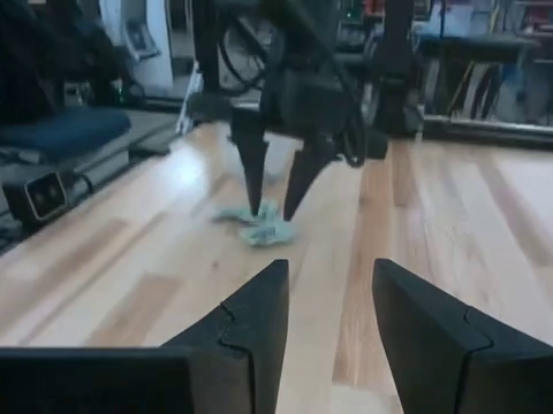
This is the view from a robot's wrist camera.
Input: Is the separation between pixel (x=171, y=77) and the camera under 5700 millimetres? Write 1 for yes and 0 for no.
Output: 1
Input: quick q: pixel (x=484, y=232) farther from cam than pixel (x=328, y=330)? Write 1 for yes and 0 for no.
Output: 1
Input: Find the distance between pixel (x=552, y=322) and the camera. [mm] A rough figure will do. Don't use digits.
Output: two hundred eighty-three millimetres
